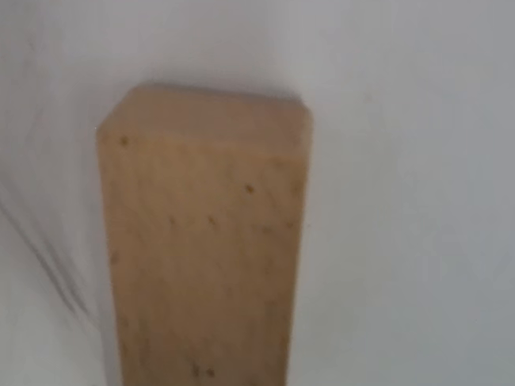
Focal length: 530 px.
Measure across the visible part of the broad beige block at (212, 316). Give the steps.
Real size ≈ 2.7 cm
Opposite edges: (115, 307), (290, 324)
Apparent size = √((290 - 115)² + (324 - 307)²) = 176 px
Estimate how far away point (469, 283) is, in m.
0.086
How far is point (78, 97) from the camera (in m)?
0.091
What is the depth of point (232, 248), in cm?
7.3
